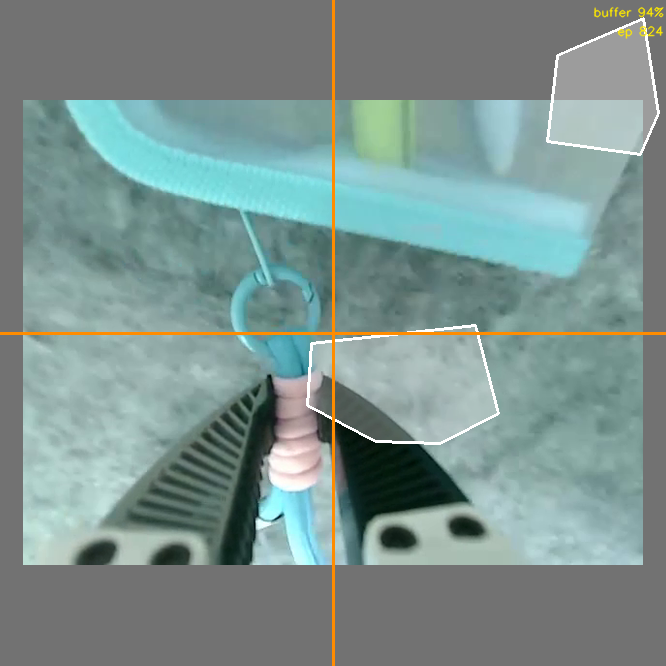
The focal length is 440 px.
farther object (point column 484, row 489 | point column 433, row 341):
Point column 484, row 489.
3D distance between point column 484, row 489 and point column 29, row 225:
0.191m.
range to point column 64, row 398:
0.141m.
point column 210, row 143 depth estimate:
0.108m.
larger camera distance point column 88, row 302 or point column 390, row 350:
Point column 390, row 350.
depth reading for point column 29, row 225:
0.114m.
